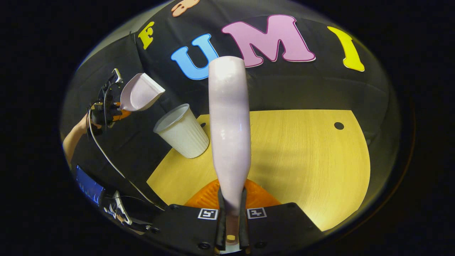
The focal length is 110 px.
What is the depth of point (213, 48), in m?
0.404
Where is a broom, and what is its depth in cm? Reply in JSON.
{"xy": [230, 131], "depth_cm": 9.1}
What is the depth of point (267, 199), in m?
0.083
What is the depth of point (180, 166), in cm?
50.5
